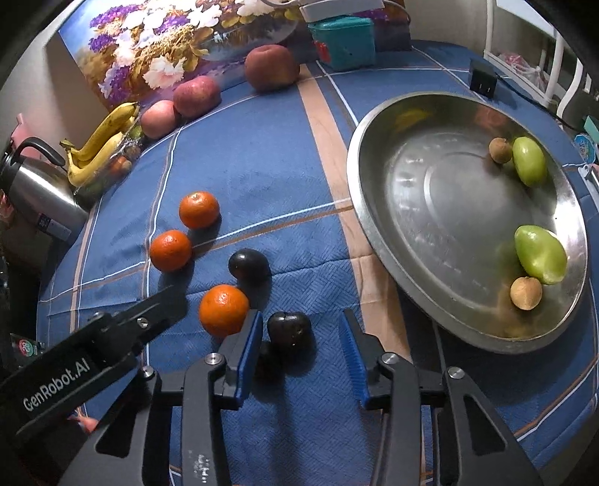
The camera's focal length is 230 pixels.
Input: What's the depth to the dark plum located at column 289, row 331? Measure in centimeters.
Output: The camera is 13.1 cm from the dark plum located at column 289, row 331.
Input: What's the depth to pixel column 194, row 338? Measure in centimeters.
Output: The camera is 16.4 cm from pixel column 194, row 338.
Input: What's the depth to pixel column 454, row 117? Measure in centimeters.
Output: The camera is 16.1 cm from pixel column 454, row 117.
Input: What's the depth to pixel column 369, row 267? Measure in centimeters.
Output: The camera is 15.0 cm from pixel column 369, row 267.
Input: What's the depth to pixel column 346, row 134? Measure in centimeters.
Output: The camera is 19.6 cm from pixel column 346, row 134.
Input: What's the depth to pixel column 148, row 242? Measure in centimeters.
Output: The camera is 21.8 cm from pixel column 148, row 242.
